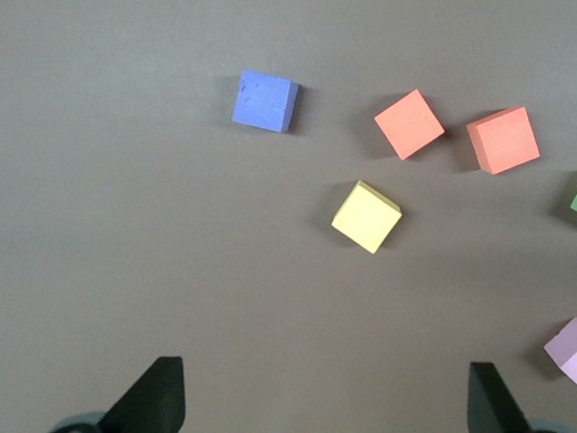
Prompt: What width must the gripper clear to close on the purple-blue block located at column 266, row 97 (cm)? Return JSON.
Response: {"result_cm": 6.5}

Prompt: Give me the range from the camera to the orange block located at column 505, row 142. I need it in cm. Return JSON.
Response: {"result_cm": 56.9}

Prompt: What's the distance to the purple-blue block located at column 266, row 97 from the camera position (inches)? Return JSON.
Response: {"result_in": 22.2}

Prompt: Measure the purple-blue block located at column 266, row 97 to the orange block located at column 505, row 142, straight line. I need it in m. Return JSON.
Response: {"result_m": 0.284}

